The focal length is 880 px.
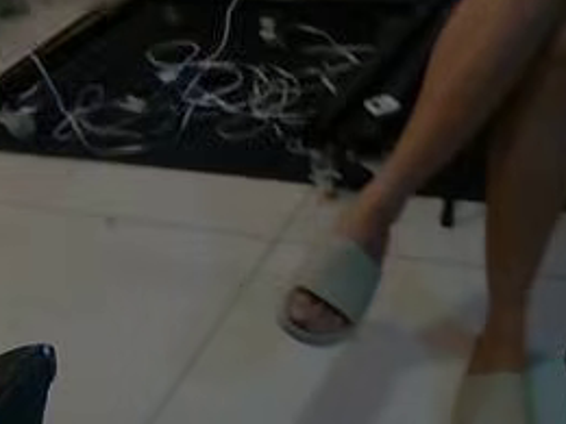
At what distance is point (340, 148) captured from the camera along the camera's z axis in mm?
1555

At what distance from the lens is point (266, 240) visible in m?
1.51

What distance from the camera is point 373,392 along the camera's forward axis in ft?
3.87

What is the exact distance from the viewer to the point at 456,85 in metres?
1.00

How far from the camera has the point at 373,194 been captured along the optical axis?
1.06 m

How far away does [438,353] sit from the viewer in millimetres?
1228

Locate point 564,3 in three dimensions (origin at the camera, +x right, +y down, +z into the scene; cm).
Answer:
(29.9, -22.2, 96.2)

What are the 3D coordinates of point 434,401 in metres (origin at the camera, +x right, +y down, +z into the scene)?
(0.196, 0.246, 1.151)

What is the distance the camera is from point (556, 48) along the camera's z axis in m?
0.98

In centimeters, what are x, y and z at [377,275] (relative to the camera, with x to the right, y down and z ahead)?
(11.2, 7.5, 105.9)

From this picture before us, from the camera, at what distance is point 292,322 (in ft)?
3.31

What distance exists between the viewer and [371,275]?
1.05 metres
